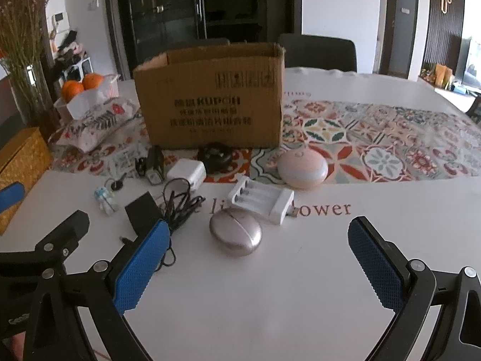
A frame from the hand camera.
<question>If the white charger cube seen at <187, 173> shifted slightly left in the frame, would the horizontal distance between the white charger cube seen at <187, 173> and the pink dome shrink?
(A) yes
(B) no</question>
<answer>B</answer>
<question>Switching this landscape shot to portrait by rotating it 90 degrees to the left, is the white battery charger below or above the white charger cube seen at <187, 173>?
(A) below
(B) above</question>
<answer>B</answer>
